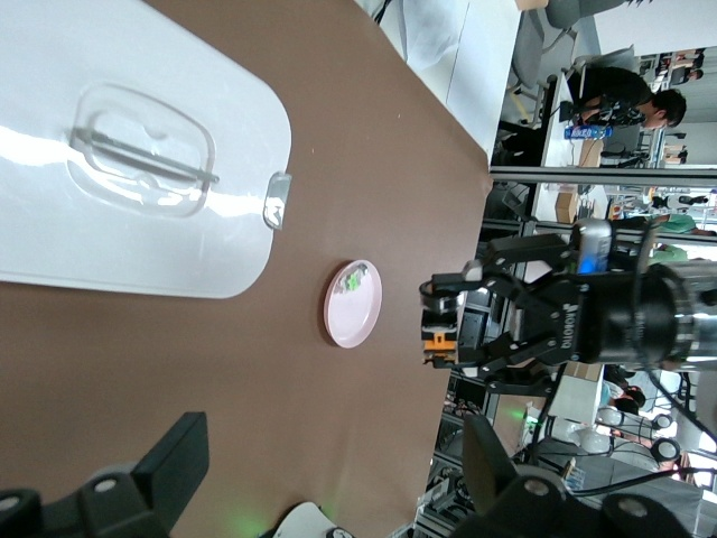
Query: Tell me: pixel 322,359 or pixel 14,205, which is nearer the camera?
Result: In the depth comparison of pixel 322,359 and pixel 14,205, the closer one is pixel 14,205.
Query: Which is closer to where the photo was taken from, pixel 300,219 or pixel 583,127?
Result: Between pixel 300,219 and pixel 583,127, the one closer to the camera is pixel 300,219.
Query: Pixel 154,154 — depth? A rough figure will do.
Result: The distance from the camera to pixel 154,154 is 15 inches.
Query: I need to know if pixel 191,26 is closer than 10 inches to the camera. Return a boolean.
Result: false
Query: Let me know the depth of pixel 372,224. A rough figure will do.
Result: Looking through the camera, pixel 372,224 is about 36 inches away.
